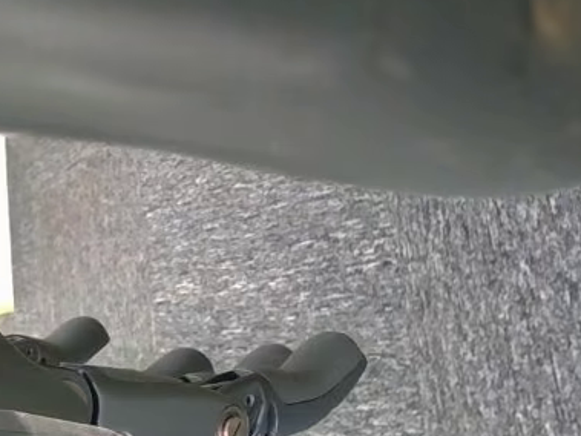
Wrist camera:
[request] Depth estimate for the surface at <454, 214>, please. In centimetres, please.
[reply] About 77.3 cm.
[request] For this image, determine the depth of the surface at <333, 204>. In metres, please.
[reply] The surface at <333, 204> sits about 0.908 m away.
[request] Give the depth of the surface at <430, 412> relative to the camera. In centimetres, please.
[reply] Somewhere near 79.6 cm.
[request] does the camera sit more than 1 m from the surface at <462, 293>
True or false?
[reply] false
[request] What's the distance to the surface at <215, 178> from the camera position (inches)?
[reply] It's roughly 43.7 in from the lens.
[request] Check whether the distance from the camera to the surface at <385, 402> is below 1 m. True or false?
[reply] true
